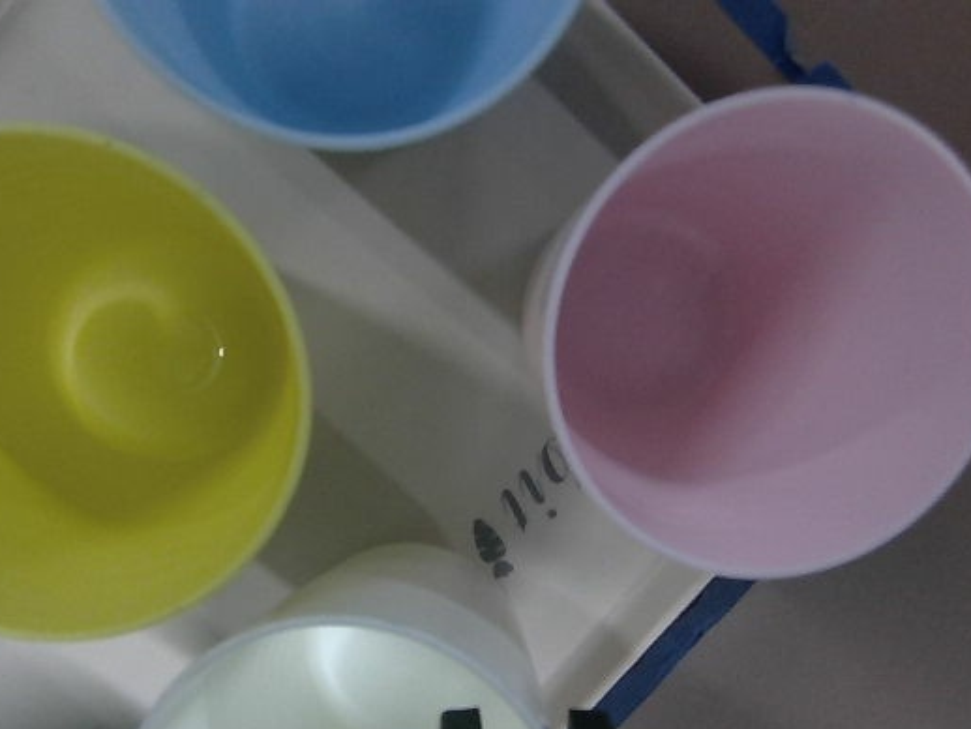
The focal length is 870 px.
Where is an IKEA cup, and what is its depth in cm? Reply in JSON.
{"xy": [83, 383], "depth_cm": 20.4}
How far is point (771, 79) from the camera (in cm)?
21.4
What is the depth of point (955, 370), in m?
0.15
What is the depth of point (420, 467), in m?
0.22
